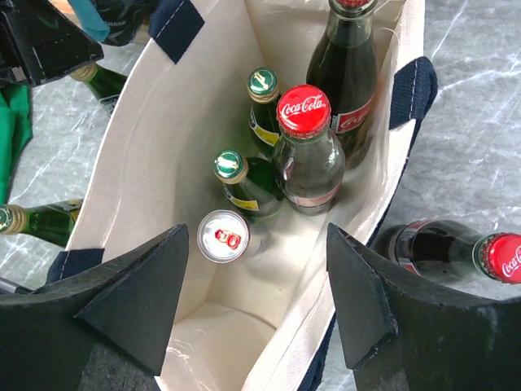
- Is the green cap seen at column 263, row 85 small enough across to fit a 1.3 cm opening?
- no
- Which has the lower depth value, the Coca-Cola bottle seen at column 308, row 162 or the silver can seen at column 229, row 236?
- the Coca-Cola bottle
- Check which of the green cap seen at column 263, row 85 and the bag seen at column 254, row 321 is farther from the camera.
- the bag
